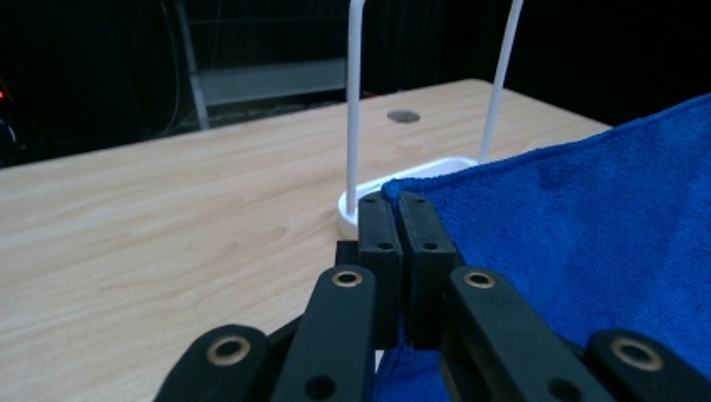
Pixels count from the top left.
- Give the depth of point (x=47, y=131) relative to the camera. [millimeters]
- 1587 mm
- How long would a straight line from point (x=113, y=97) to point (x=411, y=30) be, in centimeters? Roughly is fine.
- 181 cm
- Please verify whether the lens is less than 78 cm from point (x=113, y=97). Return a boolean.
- false
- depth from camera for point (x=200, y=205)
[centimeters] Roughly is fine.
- 35 cm
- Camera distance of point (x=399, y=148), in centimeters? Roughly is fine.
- 46 cm
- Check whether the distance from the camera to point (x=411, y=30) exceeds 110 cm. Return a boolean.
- true
